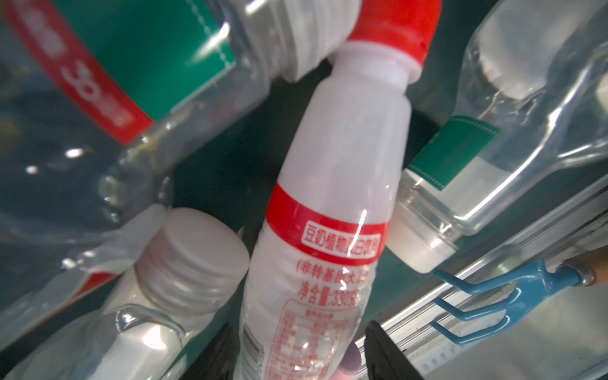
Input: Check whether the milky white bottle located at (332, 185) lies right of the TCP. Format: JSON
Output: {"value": true}
